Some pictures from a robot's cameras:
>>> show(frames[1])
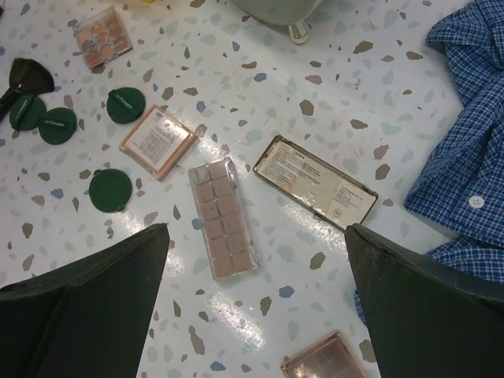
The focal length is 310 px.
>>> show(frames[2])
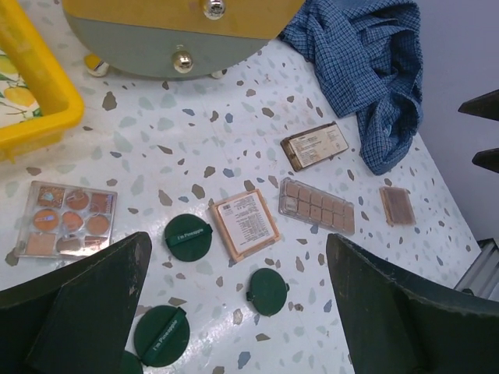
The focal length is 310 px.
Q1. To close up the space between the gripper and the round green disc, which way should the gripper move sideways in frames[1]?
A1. left

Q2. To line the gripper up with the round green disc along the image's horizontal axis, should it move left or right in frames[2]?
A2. left

